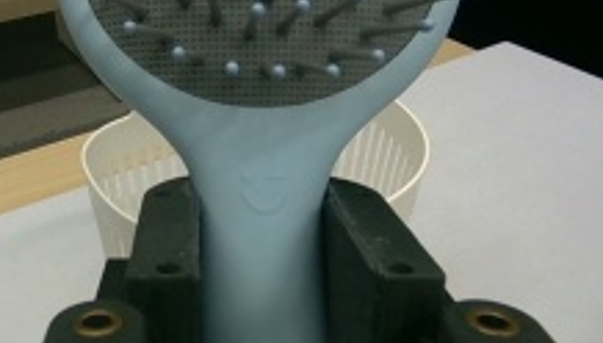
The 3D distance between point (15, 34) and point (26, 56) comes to 23.6cm.
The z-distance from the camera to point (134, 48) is 8.8cm.
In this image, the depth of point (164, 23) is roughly 8.9cm.
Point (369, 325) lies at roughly 7.8cm from the camera.
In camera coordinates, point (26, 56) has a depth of 209.6cm.
